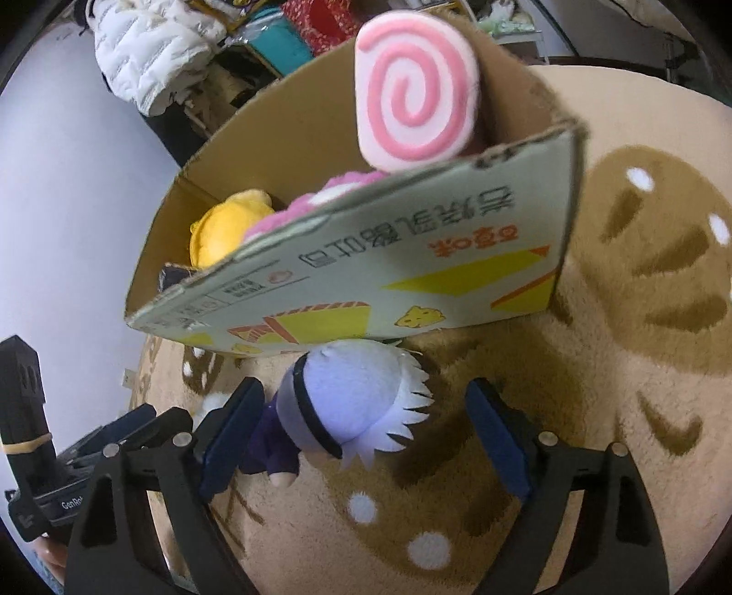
between the point at (172,269) and the point at (311,273) which is further from camera point at (172,269)
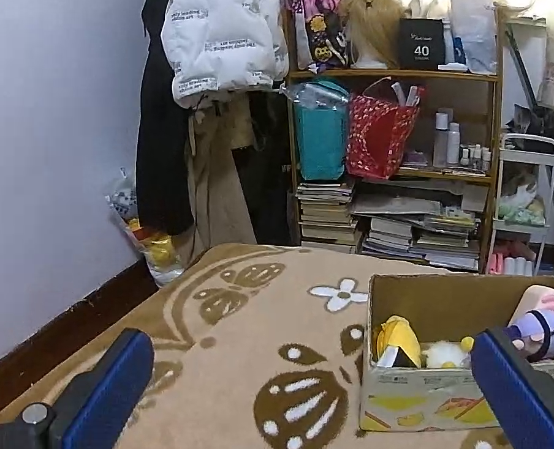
between the point at (48,135) and the point at (136,301) which is further from camera point at (136,301)
